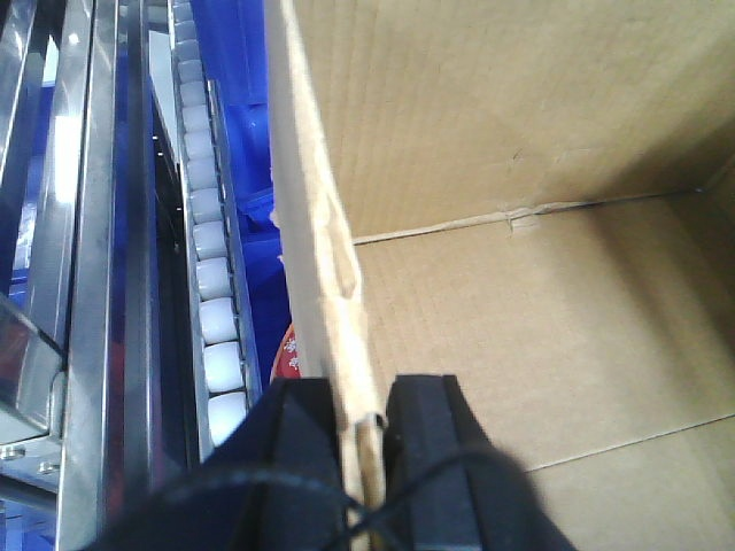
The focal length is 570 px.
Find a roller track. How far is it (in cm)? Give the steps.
Location: (213, 288)
Endpoints: (186, 230), (237, 226)
Size in pixels = √((237 − 186)² + (230 − 226)²) = 51 px
Real size ≈ 4.1 cm
Distance = focal length × real size ÷ size in pixels = 570 × 4.1 ÷ 51 = 45.8 cm
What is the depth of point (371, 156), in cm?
29.1
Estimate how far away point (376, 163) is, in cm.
29.6
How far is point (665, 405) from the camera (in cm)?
31.8
